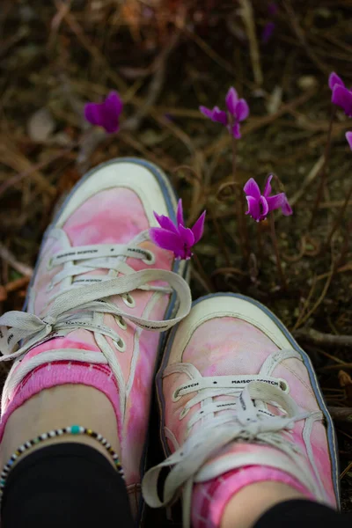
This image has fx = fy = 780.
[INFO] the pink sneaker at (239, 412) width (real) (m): 0.09
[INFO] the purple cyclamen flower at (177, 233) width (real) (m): 0.03
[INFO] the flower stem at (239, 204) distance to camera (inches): 20
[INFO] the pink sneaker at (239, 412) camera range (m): 0.43
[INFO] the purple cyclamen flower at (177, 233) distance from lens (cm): 46
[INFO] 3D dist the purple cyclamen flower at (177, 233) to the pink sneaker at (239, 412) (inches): 4
